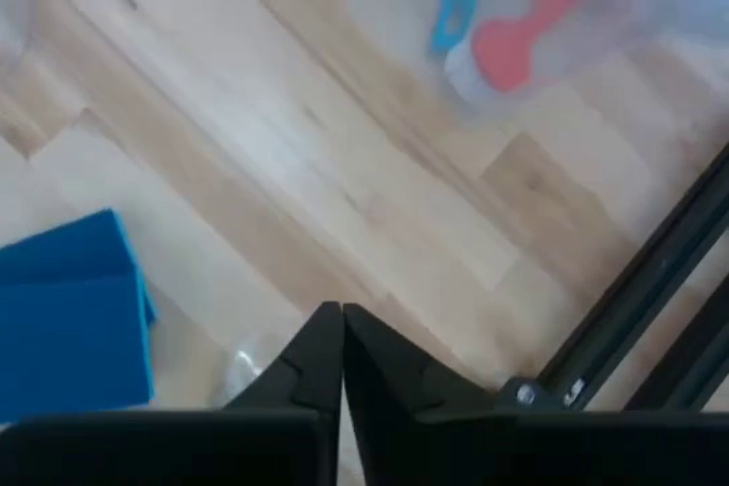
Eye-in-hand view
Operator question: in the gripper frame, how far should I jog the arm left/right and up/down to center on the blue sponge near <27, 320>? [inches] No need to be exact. Aligning the claw with the blue sponge near <27, 320> in gripper coordinates takes 6 in to the left and 2 in down.
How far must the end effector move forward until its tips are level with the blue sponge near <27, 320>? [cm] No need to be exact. Along the gripper's pointing direction, the blue sponge near <27, 320> lies ahead of the fingertips by 9 cm.
